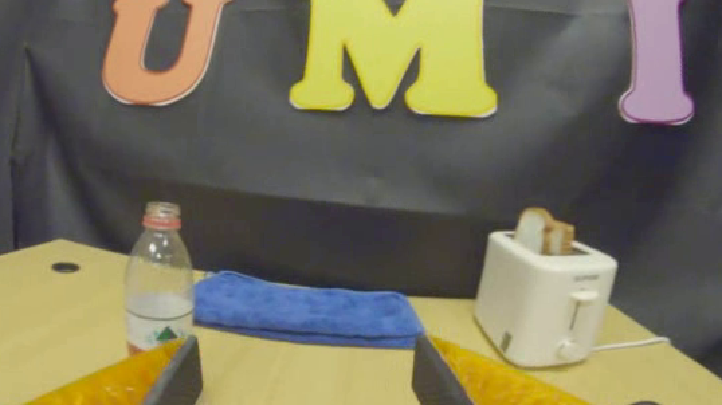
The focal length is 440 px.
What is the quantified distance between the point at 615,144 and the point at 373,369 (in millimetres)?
542

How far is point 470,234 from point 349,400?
39.7cm

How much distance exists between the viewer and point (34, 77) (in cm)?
81.6

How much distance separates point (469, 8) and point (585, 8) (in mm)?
207

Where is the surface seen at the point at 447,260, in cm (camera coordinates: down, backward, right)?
(11.3, -75.0, 15.1)

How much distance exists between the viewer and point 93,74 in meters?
0.824

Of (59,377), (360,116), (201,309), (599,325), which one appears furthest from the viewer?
(360,116)

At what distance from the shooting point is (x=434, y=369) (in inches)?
4.93

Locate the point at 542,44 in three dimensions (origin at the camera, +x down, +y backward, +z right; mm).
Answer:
(-286, -645, 307)

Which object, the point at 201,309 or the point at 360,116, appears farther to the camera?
the point at 360,116

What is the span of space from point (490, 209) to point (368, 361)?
343 millimetres

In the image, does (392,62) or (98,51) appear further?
(98,51)

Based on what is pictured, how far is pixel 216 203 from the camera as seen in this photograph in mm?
814

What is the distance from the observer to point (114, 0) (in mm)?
821

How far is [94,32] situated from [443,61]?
78.0 cm

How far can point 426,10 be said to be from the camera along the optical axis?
0.680 meters

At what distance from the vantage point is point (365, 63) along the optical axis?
2.354ft

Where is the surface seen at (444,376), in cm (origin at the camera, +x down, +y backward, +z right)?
(5.6, -11.8, 2.6)

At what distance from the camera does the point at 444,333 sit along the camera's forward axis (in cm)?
64.1

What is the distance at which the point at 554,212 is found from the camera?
27.19 inches

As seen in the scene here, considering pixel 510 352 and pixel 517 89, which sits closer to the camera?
pixel 510 352

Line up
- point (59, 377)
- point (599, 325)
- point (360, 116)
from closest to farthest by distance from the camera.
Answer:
point (59, 377) → point (599, 325) → point (360, 116)

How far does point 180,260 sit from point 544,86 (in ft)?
1.995
